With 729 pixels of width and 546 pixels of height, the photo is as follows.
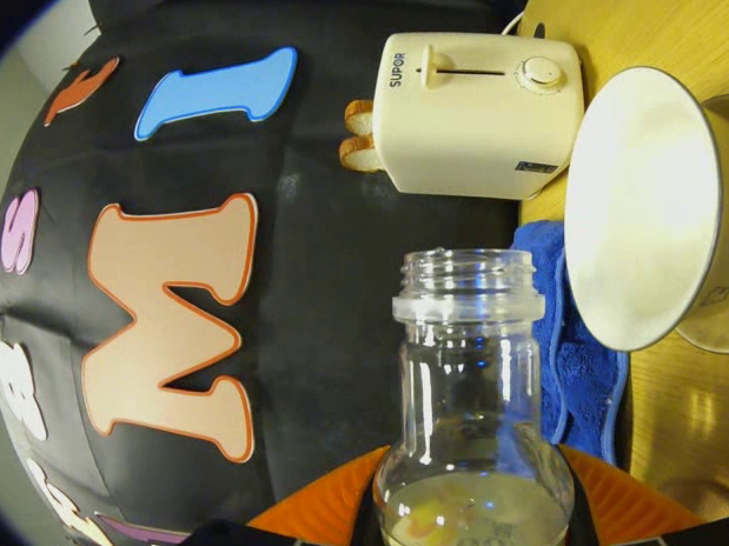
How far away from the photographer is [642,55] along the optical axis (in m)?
0.14

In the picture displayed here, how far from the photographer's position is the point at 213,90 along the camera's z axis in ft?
1.59

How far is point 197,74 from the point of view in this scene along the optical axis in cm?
50.0

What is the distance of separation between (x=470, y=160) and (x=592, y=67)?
0.13 m

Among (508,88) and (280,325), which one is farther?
(280,325)

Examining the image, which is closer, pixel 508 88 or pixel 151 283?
pixel 508 88

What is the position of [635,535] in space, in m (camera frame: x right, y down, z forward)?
(0.054, 0.068, 0.047)

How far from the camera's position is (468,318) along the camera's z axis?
78 millimetres

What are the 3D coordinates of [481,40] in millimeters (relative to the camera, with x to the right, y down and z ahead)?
(67, -192, 214)

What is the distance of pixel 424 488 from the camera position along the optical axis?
0.08 m

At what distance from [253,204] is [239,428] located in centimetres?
31.1

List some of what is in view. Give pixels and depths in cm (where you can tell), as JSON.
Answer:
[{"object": "teacup", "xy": [665, 207]}, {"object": "blue cloth", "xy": [576, 361], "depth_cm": 19.1}, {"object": "cream toaster", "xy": [476, 114], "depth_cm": 22.3}, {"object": "water bottle", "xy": [471, 431]}]

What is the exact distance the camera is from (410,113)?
9.09 inches

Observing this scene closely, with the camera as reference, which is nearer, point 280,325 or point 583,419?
point 583,419

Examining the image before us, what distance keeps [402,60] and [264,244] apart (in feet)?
0.95

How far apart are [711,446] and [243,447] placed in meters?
0.48

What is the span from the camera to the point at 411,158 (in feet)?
0.90

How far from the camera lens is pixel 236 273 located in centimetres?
44.2
